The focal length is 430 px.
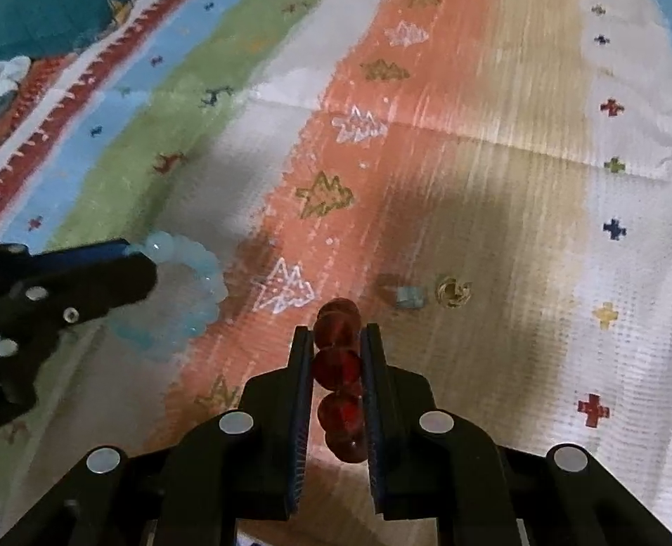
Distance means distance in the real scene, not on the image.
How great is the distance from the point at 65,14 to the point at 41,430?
581 mm

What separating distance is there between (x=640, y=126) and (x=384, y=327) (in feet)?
0.828

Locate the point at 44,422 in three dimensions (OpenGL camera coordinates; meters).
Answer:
(-0.199, -0.107, -0.235)

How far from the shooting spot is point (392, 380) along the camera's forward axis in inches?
3.85

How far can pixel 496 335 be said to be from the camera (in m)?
0.222

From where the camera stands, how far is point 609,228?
9.16 inches

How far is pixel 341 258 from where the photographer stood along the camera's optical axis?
26.1cm

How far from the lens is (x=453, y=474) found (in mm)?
66

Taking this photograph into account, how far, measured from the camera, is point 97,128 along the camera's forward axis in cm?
37.9

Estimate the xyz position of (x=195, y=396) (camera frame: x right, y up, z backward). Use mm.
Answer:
(-82, -73, -237)

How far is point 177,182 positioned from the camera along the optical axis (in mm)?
316

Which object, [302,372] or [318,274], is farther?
[318,274]

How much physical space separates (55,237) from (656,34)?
0.615 metres

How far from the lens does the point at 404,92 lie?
316mm

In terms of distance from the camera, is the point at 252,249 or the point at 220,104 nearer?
the point at 252,249

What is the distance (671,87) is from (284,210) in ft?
1.155

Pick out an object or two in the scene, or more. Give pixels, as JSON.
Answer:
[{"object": "dark red glass-like bead bracelet", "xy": [339, 377]}]

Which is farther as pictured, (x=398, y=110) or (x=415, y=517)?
(x=398, y=110)
